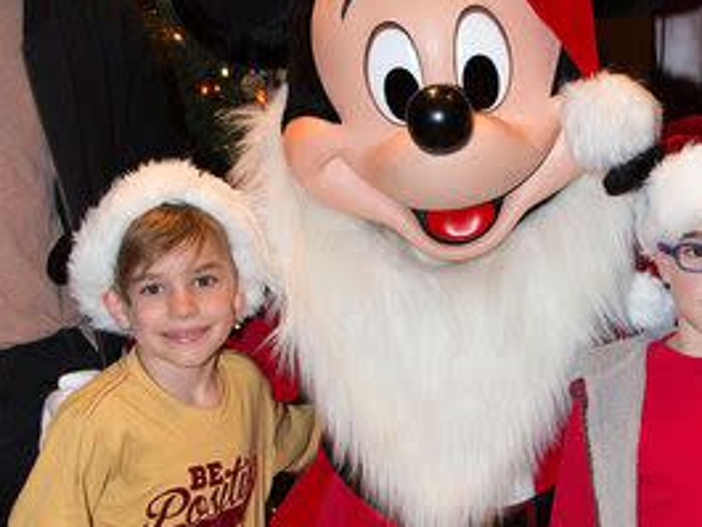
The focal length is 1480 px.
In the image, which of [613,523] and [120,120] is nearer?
[613,523]

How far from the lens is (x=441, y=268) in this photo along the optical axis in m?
2.07

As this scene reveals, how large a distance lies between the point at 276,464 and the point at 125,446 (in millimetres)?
275

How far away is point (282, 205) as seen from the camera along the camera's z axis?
82.8 inches

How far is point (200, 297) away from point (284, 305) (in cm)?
16

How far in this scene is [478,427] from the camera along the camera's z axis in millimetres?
2039

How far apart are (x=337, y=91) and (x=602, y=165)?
38 centimetres

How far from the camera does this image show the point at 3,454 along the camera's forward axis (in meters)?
2.25

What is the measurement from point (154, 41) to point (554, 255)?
1.04m

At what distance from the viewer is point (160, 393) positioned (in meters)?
2.03

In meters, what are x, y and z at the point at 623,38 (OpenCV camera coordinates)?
(0.62, -0.51, 3.31)

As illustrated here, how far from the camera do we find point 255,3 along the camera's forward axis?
2.15m

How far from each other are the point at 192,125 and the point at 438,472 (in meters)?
1.05

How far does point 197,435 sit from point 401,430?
28 cm

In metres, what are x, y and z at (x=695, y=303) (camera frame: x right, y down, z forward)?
(0.44, 0.05, 1.86)

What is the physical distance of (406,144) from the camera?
1.96 m

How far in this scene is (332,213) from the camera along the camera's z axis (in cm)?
208

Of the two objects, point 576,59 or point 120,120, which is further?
point 120,120

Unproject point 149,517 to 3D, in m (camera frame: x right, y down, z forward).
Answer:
(-0.26, 0.33, 2.00)

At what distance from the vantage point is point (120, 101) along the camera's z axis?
2.39m
